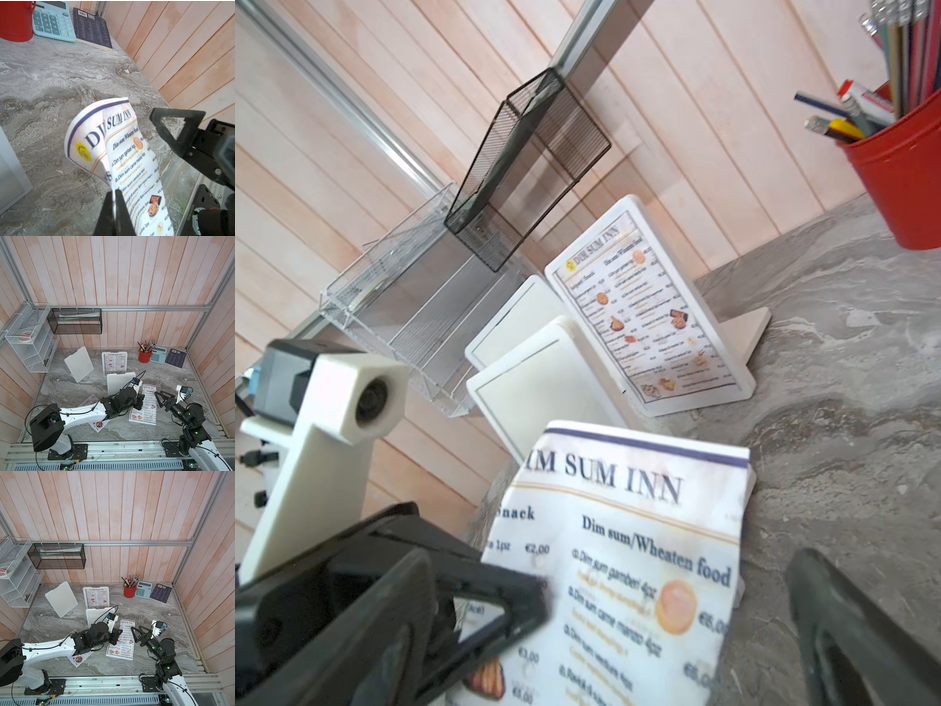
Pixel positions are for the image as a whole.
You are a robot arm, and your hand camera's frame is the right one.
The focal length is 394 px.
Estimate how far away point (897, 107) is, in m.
0.32
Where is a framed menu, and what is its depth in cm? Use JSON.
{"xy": [648, 318], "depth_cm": 41.3}
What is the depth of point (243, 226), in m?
0.70
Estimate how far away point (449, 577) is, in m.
0.15
